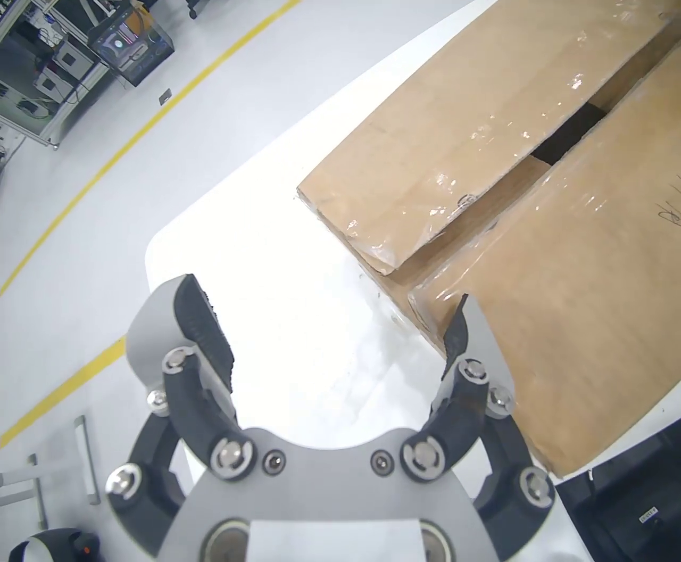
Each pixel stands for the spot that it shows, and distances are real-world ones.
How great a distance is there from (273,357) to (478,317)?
30.9 centimetres

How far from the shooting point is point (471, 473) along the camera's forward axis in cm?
25.4

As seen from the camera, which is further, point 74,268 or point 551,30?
point 74,268

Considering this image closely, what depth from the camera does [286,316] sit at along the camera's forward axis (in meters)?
0.369

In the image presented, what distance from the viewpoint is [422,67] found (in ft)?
0.612

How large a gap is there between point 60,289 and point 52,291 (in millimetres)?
108

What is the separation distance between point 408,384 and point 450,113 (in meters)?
0.266

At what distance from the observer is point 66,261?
1.728 m

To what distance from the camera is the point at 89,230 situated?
1.705 meters

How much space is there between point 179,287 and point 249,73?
1.955 meters

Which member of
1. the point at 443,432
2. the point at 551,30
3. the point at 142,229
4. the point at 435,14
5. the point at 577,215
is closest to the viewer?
the point at 443,432

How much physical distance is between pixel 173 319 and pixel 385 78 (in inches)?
18.97

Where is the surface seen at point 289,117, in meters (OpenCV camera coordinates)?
(-0.224, -0.867, 1.301)

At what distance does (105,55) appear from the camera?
174.3cm

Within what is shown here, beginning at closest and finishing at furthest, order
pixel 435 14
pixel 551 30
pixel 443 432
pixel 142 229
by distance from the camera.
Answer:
pixel 443 432 < pixel 551 30 < pixel 435 14 < pixel 142 229

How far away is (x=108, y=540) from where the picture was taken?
1091 millimetres

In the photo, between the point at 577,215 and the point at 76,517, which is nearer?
the point at 577,215

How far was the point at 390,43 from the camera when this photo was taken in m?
1.199

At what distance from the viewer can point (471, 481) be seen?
9.94 inches

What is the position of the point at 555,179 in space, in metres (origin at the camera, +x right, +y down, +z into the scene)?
(0.118, -0.056, 0.127)

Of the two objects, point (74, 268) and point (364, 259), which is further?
point (74, 268)

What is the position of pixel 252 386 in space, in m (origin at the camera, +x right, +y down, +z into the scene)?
(-0.114, 0.148, 0.364)

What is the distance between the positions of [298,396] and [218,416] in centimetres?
28.8
